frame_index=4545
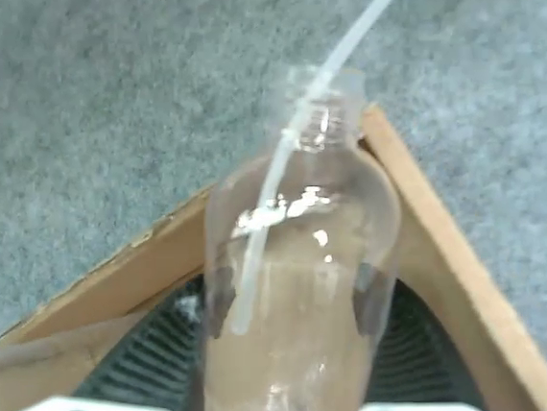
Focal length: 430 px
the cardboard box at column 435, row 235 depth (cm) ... 8.5
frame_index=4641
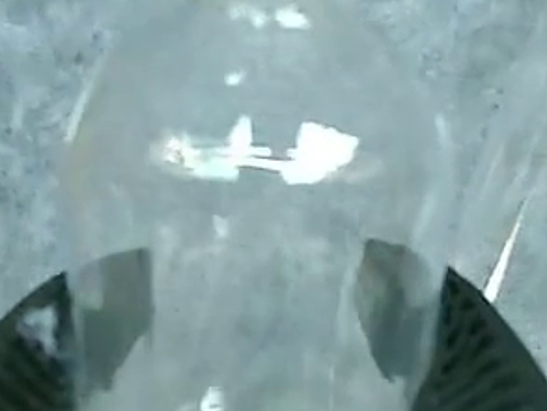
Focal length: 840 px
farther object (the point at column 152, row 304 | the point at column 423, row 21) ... point at column 423, row 21
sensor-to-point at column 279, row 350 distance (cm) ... 11.8
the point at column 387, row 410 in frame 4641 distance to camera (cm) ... 10.6
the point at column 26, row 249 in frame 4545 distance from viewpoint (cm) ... 19.9
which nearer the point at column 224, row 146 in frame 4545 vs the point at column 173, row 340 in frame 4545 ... point at column 173, row 340 in frame 4545
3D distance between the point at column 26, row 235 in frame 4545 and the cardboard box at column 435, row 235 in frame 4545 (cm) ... 18.3
